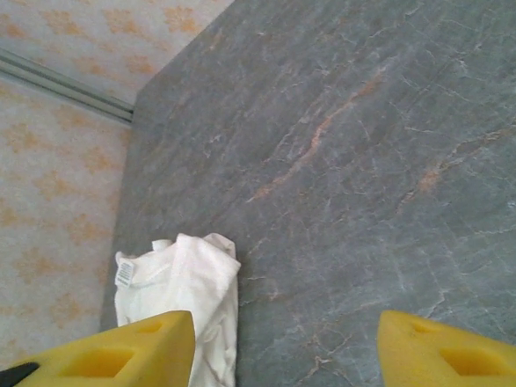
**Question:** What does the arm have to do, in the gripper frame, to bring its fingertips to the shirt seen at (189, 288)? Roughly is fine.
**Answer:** The gripper should go 0.09 m left, 0.14 m down and 0.17 m forward.

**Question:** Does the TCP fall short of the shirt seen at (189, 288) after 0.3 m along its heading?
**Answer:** Nope

